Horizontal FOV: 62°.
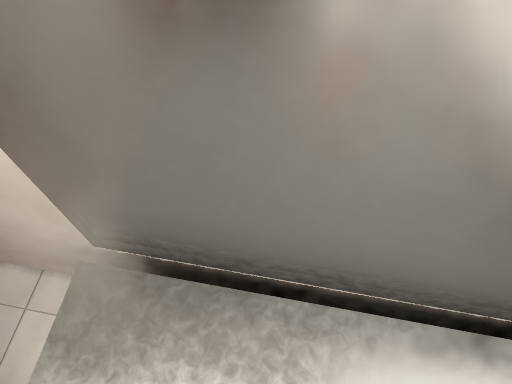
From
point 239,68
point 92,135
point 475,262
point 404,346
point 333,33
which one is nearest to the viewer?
point 333,33

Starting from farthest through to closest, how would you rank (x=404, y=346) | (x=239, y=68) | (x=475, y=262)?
(x=404, y=346), (x=475, y=262), (x=239, y=68)

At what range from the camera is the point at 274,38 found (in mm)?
644

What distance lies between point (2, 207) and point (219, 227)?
1112 mm

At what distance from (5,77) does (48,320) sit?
207.9 cm

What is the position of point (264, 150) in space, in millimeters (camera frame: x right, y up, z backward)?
(18, 89, -905)

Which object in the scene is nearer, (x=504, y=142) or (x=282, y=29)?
(x=282, y=29)

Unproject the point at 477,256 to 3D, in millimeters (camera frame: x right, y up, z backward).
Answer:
(597, -174, -1143)

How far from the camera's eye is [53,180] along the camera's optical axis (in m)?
1.246

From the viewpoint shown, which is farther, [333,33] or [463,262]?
[463,262]

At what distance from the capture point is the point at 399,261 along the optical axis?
1270 millimetres

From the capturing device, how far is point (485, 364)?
1.458 metres

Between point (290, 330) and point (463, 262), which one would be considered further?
point (290, 330)

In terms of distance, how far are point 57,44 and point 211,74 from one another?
10.94 inches

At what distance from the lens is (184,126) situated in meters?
0.886

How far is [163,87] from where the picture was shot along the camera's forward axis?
2.597 ft

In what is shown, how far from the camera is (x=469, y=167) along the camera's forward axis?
2.695ft

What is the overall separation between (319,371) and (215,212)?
69.6 centimetres

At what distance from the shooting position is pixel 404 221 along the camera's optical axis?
1.054 metres

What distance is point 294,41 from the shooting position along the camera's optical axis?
64.2 cm

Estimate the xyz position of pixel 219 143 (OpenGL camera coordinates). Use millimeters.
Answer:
(-79, 105, -915)

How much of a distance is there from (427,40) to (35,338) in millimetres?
2653

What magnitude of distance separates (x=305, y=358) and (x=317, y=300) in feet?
2.138
